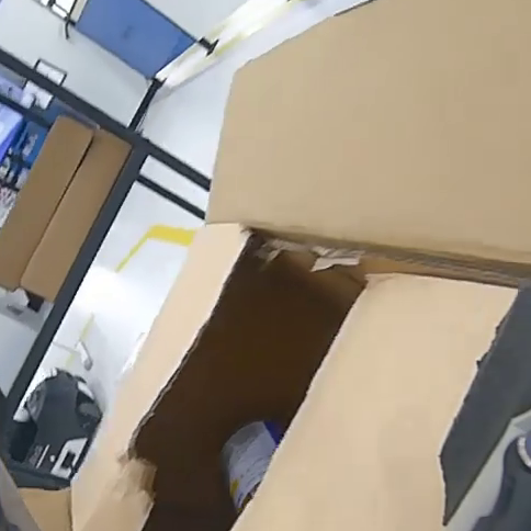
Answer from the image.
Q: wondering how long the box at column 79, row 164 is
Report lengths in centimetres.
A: Roughly 28.3 centimetres.
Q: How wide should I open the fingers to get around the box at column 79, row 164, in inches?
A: Roughly 4.8 inches.
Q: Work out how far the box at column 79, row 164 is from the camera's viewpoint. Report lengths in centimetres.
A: Roughly 85.1 centimetres.
